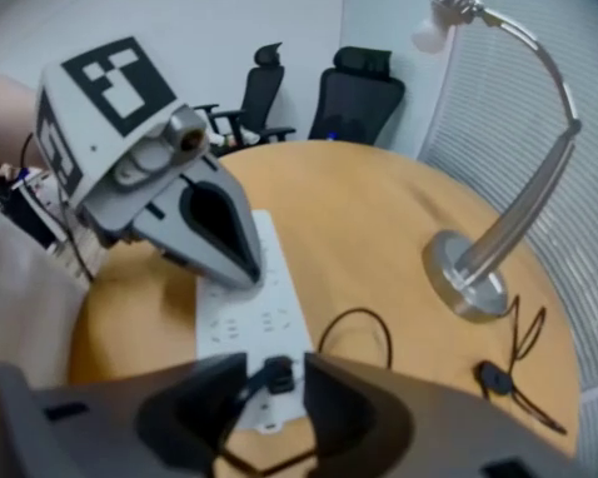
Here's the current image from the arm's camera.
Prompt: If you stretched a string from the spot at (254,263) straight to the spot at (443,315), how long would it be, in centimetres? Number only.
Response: 23.4

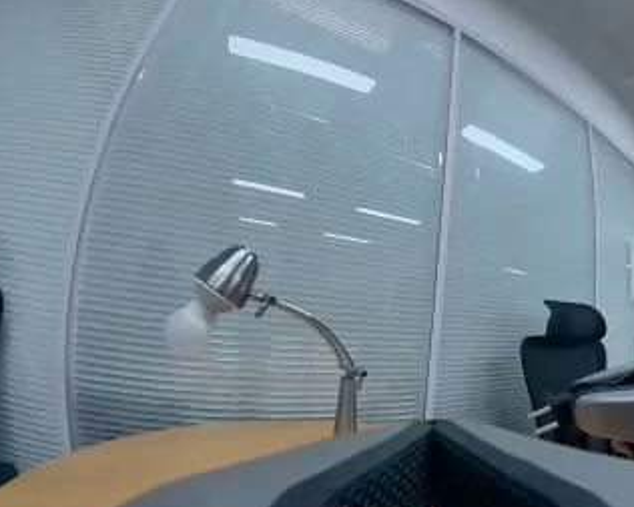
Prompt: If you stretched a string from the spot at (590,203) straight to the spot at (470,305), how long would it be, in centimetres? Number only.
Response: 111.9

